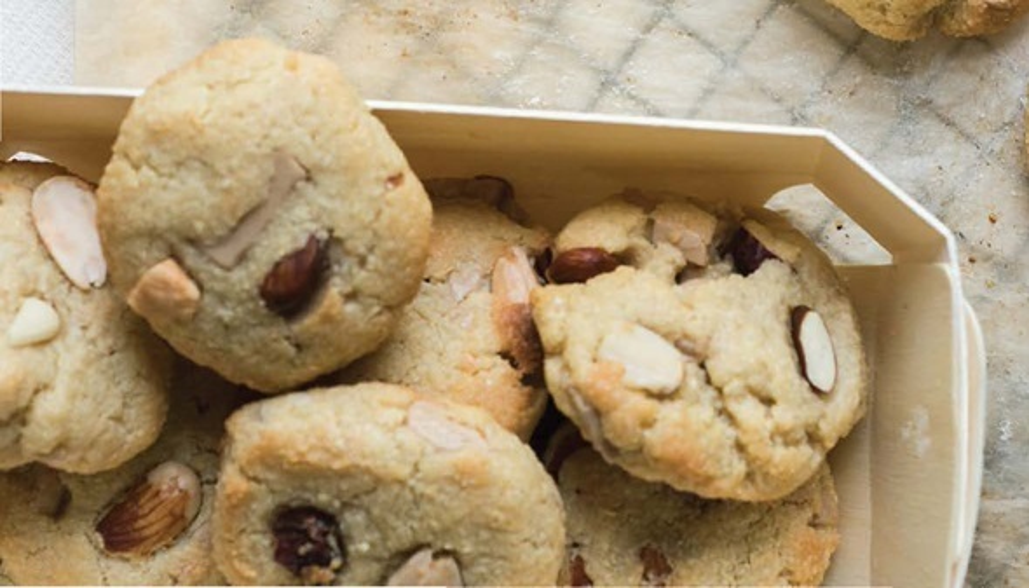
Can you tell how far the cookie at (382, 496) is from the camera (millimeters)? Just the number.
338
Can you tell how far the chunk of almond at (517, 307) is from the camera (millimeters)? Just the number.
366
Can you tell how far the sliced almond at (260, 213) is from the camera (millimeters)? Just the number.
333
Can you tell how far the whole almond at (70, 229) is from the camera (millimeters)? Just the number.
355
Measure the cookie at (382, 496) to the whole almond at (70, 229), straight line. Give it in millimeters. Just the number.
76
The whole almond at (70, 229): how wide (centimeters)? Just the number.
1.0
